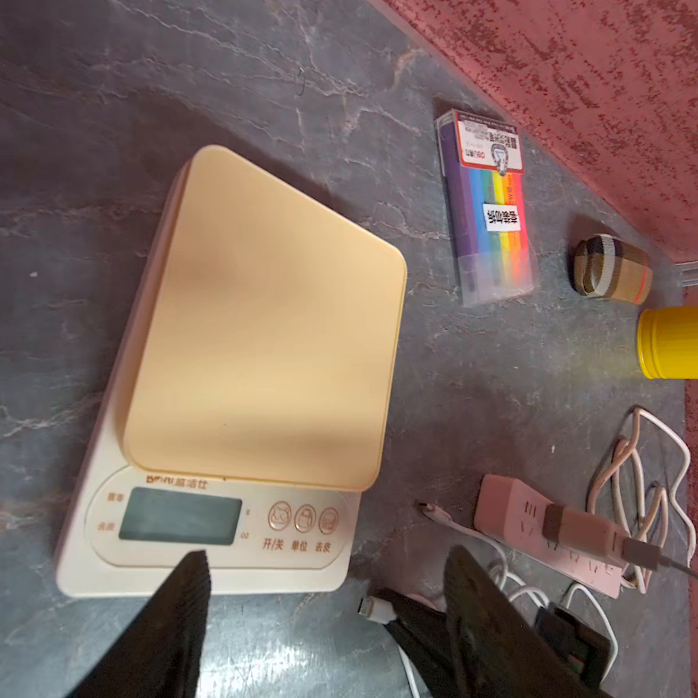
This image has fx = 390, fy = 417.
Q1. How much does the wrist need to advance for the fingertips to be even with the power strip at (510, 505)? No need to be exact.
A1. 15 centimetres or so.

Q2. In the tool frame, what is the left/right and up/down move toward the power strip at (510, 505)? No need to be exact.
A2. Shift 14 centimetres to the right and 14 centimetres down.

